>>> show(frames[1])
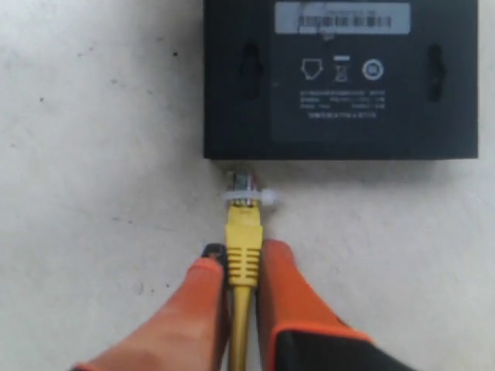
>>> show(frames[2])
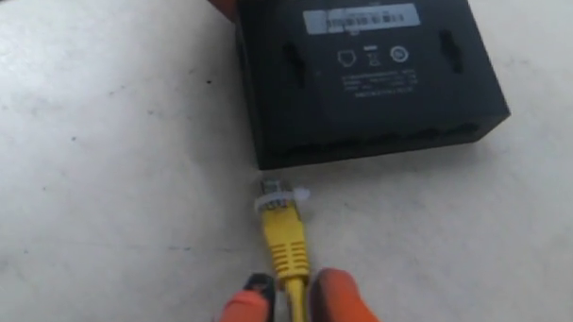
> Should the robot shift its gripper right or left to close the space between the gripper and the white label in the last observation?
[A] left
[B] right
B
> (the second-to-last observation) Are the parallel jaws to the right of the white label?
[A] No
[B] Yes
A
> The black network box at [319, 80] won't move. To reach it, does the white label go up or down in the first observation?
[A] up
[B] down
B
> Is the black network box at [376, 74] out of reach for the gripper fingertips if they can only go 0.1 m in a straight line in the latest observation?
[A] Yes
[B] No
B
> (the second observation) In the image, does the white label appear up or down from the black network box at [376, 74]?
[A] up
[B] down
A
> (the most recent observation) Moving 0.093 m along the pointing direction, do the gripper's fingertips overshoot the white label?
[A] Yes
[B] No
A
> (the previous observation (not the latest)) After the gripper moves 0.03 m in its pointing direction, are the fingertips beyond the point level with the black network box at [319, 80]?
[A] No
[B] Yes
B
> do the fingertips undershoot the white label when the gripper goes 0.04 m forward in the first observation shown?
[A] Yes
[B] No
B
